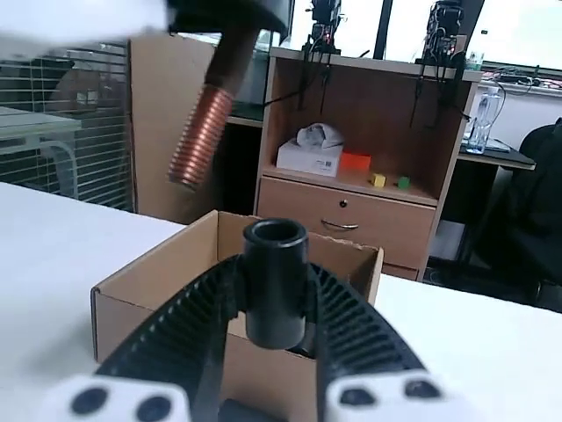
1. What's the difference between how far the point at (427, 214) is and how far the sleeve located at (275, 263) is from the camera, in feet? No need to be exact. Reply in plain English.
4 feet.
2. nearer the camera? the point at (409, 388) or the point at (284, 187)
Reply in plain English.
The point at (409, 388) is closer to the camera.
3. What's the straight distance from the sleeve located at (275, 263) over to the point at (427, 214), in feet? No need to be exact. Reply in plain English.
It comes to 4 feet.
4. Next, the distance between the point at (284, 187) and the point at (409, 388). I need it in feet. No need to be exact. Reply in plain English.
About 4 feet apart.
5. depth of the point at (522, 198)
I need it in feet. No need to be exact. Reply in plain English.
6 feet or so.
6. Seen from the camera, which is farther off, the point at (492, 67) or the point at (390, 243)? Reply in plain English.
The point at (492, 67) sits farther back.
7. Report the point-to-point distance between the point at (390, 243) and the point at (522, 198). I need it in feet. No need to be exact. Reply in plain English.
Close to 3 feet.
